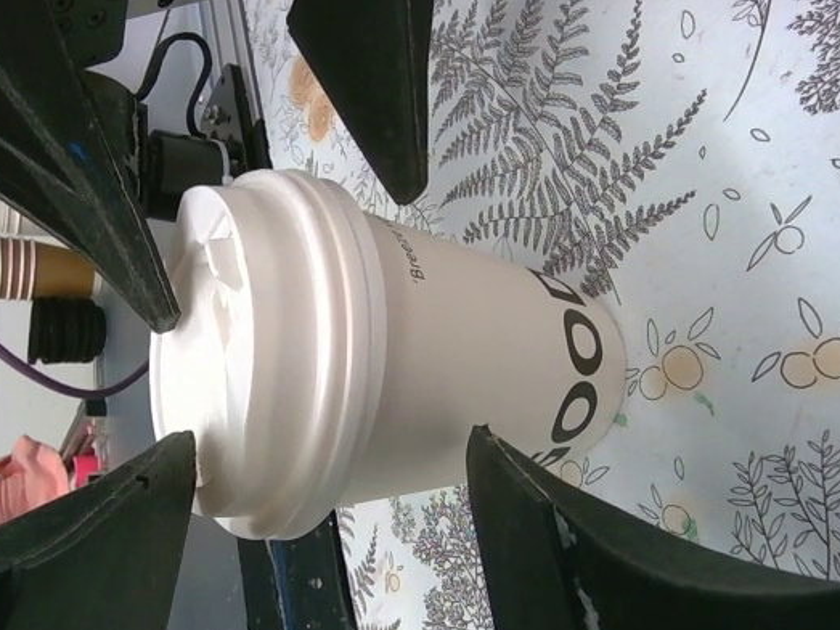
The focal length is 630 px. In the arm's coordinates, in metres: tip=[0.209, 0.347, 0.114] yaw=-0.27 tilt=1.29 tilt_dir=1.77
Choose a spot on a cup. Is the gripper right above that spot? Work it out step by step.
Cup: at (342, 346)
Spot straight below the gripper: (332, 446)
Offset right in the image ≈ 0.025 m
Offset up in the image ≈ 0.018 m
Image right, in the arm's axes = (cos(yaw), sin(yaw)) = (cos(-0.27), sin(-0.27)) = (0.964, -0.267)
Image up, in the arm's axes = (-sin(yaw), cos(yaw)) = (0.267, 0.964)
Move = offset right × image right + offset up × image up = 0.025 × (0.964, -0.267) + 0.018 × (0.267, 0.964) = (0.029, 0.011) m
Goal = tip + move = (0.209, 0.347) + (0.029, 0.011) = (0.238, 0.358) m
Distance to move = √(0.029² + 0.011²) = 0.031 m
Lined up (within 0.02 m)? 0.031 ≥ 0.02, so no
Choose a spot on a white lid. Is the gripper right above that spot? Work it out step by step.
White lid: at (267, 367)
Spot straight below the gripper: (332, 446)
Offset right in the image ≈ 0.019 m, ignoring height (the point only appears left of the landing spot because of the viewpoint)
Offset up in the image ≈ 0.015 m
Image right, in the arm's axes = (cos(yaw), sin(yaw)) = (cos(-0.27), sin(-0.27)) = (0.964, -0.267)
Image up, in the arm's axes = (-sin(yaw), cos(yaw)) = (0.267, 0.964)
Move = offset right × image right + offset up × image up = 0.019 × (0.964, -0.267) + 0.015 × (0.267, 0.964) = (0.022, 0.009) m
Goal = tip + move = (0.209, 0.347) + (0.022, 0.009) = (0.231, 0.356) m
Distance to move = √(0.022² + 0.009²) = 0.024 m
Lined up (within 0.02 m)? 0.024 ≥ 0.02, so no
